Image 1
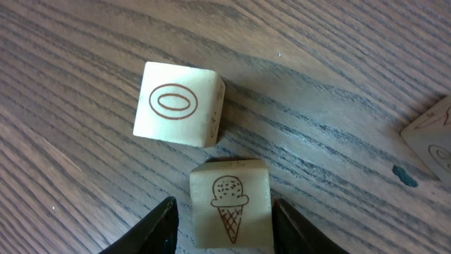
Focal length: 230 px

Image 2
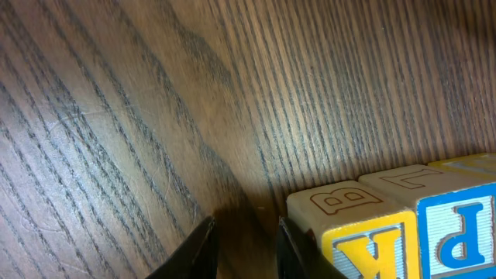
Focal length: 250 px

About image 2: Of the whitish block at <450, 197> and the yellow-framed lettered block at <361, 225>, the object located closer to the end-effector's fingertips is the yellow-framed lettered block.
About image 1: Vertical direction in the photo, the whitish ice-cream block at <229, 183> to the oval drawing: up.
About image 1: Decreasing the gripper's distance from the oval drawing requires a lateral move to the left.
